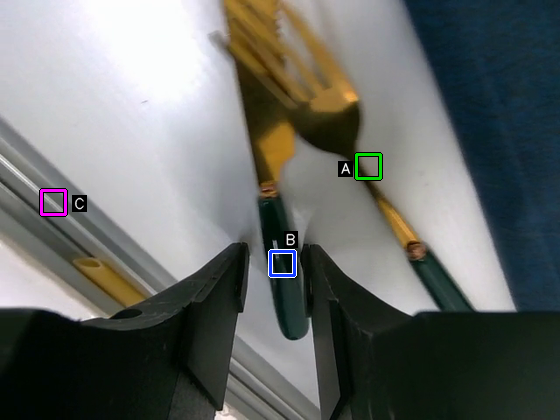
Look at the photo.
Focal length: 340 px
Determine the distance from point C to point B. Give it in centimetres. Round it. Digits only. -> 10
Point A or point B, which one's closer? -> point A
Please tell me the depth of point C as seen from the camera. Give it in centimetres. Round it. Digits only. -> 15
